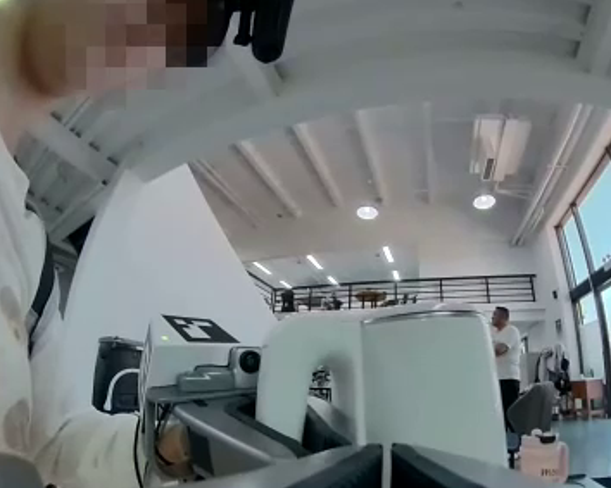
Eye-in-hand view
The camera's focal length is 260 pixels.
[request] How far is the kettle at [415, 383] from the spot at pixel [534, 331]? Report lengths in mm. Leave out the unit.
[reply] 7333
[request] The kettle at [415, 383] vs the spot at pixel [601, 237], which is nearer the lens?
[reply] kettle at [415, 383]
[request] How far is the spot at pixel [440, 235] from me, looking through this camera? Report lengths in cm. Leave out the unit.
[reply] 627.8
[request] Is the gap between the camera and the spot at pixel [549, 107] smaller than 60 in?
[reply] Nope.
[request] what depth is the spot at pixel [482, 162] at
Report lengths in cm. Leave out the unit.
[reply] 456.6
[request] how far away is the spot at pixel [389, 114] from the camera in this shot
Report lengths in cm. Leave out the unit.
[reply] 518.6
